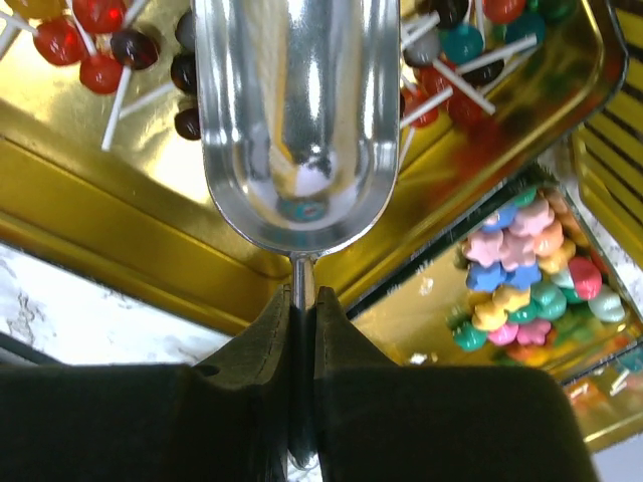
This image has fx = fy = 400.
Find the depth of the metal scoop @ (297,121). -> 11.0 centimeters
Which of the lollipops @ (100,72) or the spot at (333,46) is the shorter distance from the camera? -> the spot at (333,46)
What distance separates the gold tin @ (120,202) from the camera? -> 16.5 centimeters
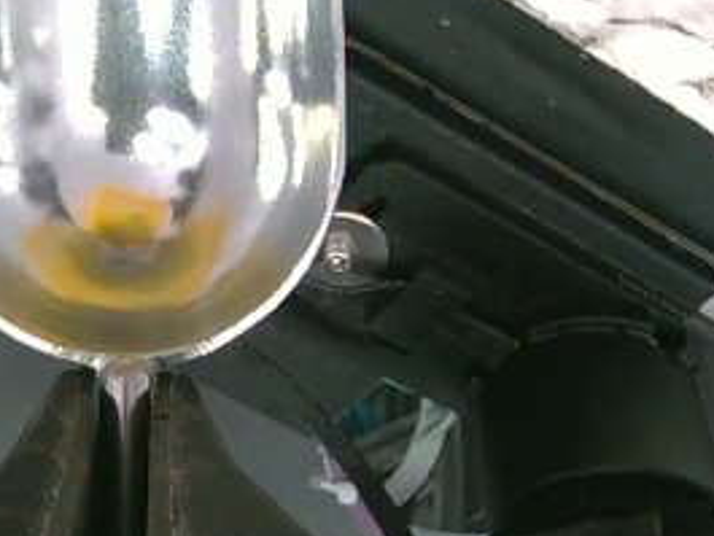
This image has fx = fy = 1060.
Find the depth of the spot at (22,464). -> 9.9 centimeters
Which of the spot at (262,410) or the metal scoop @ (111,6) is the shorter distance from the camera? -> the metal scoop @ (111,6)
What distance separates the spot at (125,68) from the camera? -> 13.0 centimeters
